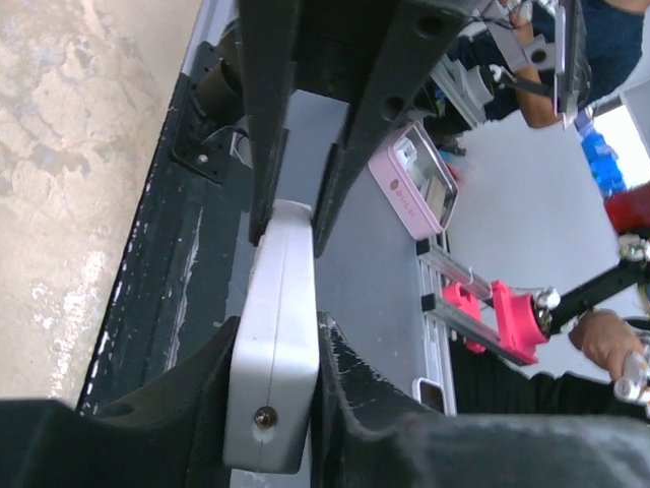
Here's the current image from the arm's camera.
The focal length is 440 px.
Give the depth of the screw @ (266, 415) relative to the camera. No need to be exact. 10 cm
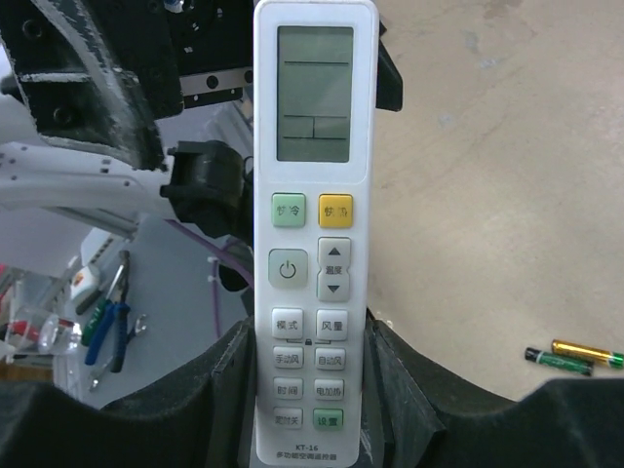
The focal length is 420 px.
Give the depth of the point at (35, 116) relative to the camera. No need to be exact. 16 cm
